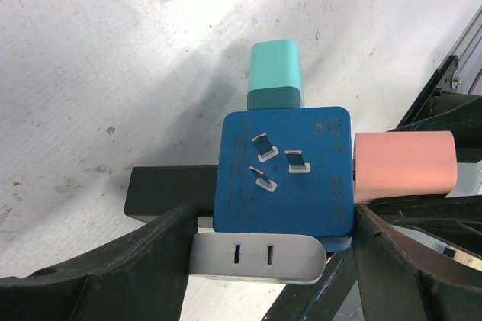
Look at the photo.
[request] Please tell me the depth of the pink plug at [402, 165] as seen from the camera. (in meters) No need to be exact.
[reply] 0.14 m
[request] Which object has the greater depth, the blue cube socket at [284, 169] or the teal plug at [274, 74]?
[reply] the teal plug
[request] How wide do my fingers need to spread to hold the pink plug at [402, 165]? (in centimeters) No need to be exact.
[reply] 3 cm
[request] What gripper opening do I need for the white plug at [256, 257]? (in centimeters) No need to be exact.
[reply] 2 cm
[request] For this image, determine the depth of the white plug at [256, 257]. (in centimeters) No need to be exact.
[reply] 12 cm
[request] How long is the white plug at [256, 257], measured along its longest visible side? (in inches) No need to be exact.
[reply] 2 in
